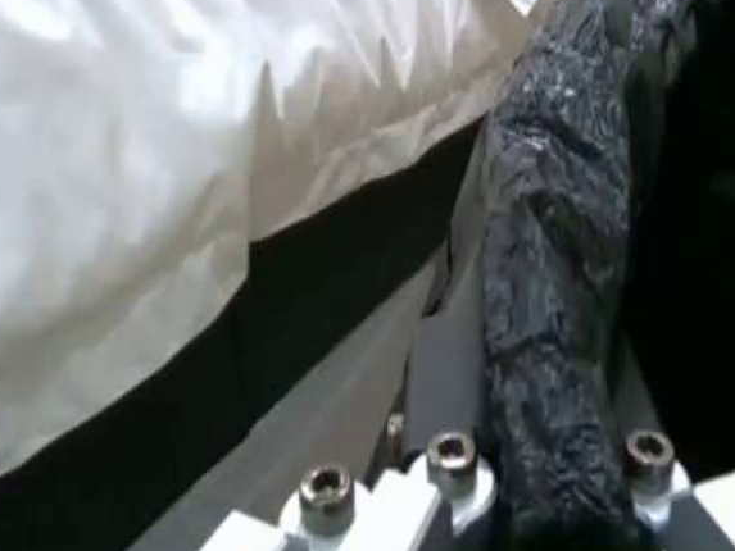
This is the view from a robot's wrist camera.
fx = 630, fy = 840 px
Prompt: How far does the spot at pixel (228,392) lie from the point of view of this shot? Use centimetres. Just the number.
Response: 50.6

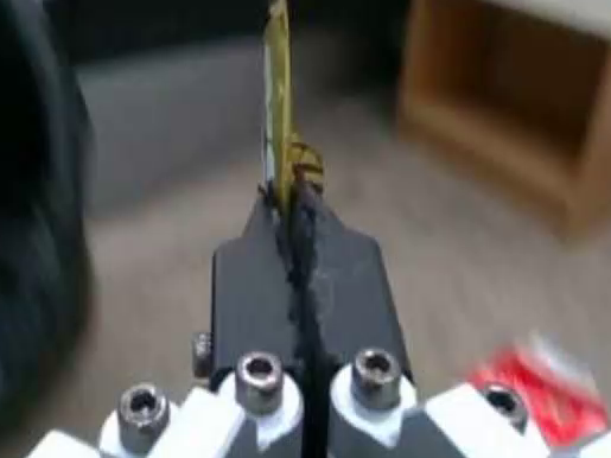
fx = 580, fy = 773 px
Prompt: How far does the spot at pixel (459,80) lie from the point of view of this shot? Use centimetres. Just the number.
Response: 137.2

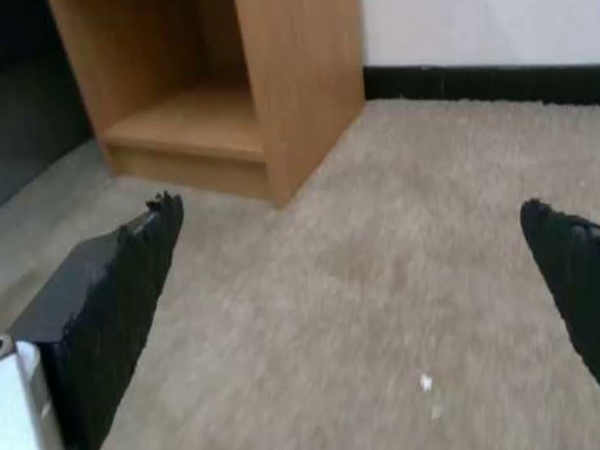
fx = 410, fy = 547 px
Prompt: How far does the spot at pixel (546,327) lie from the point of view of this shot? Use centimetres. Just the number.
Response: 35.9

